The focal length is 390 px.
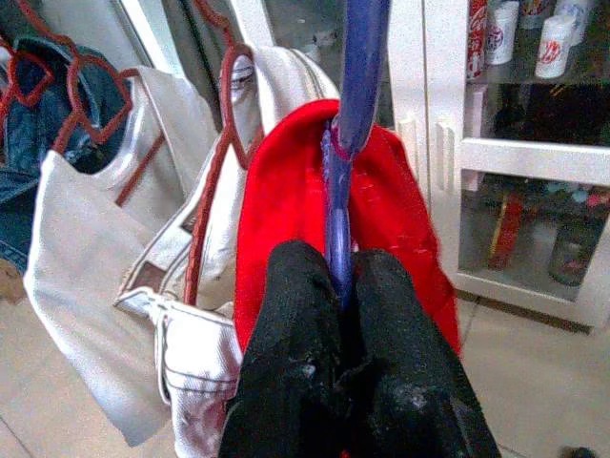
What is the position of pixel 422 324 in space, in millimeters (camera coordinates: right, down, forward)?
(20, 17, 67)

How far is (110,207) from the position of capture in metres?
0.318

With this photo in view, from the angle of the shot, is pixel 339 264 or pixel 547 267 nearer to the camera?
pixel 339 264

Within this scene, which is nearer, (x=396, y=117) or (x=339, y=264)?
(x=339, y=264)

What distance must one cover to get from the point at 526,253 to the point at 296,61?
0.768 meters

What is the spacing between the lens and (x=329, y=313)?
68 millimetres

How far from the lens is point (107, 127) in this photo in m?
0.370

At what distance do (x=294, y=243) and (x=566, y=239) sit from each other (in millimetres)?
850

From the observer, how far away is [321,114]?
0.138 metres

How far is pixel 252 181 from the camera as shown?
142 millimetres

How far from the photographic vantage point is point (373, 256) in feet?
0.284

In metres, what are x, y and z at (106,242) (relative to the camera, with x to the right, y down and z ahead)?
(-0.159, 0.014, 0.306)

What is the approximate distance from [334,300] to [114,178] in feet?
1.074

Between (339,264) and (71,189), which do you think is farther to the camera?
(71,189)

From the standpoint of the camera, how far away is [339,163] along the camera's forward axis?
3.18 inches

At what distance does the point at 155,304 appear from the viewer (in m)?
0.264

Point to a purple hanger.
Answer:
(357, 77)

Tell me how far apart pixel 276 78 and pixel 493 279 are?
0.841m
